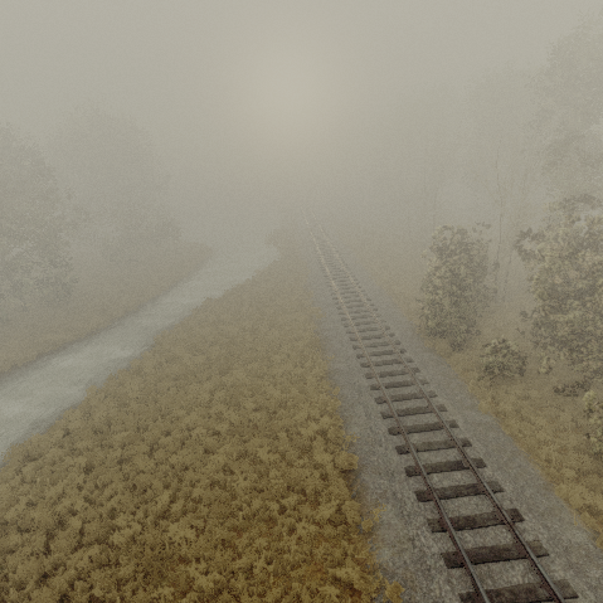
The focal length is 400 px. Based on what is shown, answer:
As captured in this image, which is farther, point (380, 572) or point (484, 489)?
point (484, 489)

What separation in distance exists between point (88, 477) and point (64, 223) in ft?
88.4

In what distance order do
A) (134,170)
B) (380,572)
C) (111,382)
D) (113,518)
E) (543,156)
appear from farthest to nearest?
(134,170) > (543,156) > (111,382) > (113,518) > (380,572)

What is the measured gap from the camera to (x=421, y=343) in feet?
70.9

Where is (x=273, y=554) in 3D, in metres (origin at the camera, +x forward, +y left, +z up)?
(11.22, 0.76, -6.91)

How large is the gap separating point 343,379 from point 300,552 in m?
8.40

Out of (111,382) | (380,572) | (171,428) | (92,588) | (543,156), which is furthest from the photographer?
(543,156)

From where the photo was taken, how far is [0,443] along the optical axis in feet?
58.3

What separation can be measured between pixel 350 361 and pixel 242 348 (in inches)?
266

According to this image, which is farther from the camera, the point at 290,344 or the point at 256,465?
the point at 290,344

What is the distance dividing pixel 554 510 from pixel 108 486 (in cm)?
1389

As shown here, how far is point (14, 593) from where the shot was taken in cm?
1078

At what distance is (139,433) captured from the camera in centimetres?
1690

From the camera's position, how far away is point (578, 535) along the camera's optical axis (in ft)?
35.0

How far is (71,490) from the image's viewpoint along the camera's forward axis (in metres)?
14.1

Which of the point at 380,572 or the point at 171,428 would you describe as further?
the point at 171,428

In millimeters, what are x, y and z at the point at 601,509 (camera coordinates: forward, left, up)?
(11590, -8365, -5789)

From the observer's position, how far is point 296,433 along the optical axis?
16182 mm

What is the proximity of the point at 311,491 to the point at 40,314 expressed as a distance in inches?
1181

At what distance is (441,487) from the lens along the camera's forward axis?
40.1 ft

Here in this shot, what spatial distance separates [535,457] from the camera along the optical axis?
13726 mm
